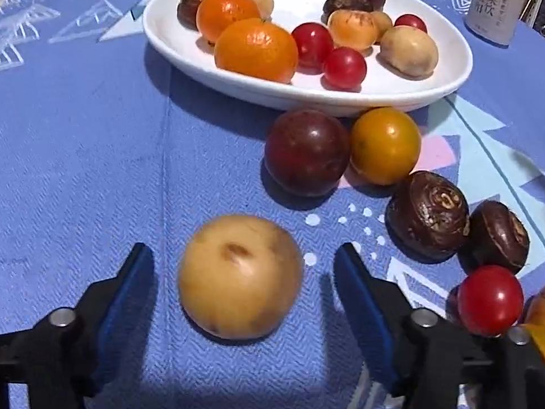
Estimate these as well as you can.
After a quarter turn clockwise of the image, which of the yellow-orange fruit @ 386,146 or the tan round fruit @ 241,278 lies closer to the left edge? the tan round fruit
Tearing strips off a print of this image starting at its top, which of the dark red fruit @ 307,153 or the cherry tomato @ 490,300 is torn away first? the dark red fruit
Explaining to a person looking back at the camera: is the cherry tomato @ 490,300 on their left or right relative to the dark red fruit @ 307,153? left
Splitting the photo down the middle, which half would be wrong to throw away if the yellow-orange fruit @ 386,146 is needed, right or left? right
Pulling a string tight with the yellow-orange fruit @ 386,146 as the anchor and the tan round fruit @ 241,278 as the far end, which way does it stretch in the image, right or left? left
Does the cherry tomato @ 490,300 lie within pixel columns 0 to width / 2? no
